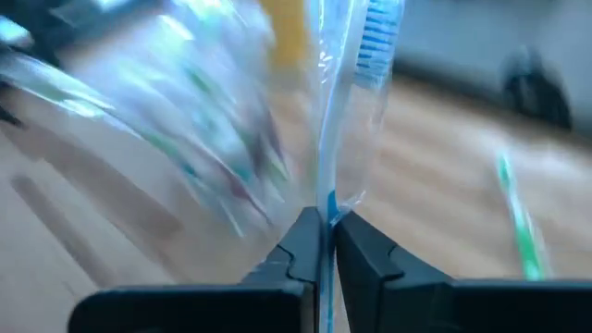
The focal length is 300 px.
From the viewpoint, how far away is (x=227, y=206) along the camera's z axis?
304 mm

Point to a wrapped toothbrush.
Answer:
(356,92)

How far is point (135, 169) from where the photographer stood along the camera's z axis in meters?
0.341

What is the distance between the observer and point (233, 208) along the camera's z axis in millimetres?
302

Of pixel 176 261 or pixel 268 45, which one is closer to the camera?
pixel 176 261

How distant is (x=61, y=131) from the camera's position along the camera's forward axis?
0.386 metres

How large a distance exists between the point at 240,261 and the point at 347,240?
210mm

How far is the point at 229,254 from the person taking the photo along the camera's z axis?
0.273m

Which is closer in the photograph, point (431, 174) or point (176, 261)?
point (176, 261)

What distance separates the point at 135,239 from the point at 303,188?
17.2cm

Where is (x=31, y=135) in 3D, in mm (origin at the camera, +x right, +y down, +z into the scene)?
(-352, -39, 384)

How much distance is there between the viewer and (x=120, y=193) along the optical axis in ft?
1.056

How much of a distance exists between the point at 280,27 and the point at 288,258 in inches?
15.10

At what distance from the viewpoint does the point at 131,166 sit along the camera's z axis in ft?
1.127

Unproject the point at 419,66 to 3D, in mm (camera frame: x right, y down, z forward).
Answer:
(156, -133, 397)

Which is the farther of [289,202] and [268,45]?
[268,45]

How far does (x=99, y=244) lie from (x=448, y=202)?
0.341 metres

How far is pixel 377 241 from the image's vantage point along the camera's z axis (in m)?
0.076
